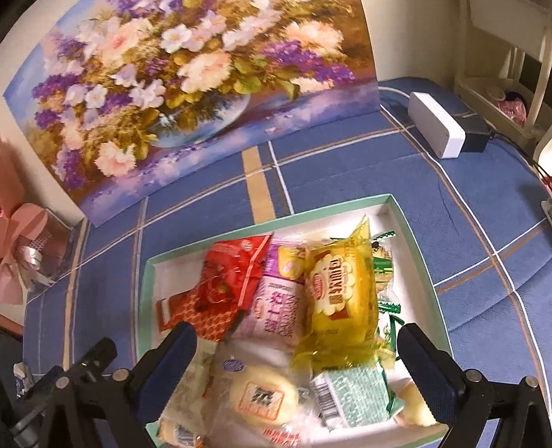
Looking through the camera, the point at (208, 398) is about 0.150 m away.
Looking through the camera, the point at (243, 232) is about 0.252 m away.
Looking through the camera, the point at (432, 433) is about 0.112 m away.
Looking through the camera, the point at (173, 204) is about 0.362 m away.
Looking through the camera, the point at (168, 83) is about 0.281 m away.
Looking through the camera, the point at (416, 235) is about 0.222 m away.
